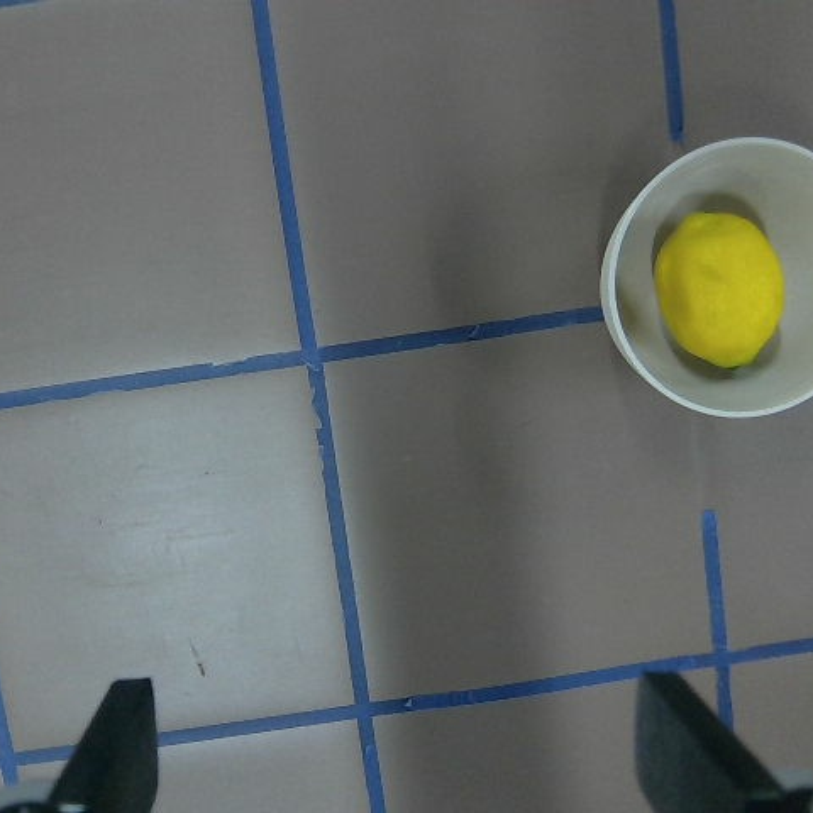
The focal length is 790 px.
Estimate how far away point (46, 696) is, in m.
0.522
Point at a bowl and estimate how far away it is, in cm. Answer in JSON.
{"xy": [771, 182], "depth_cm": 45.3}
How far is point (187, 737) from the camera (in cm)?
52.6
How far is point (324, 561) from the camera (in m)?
0.513
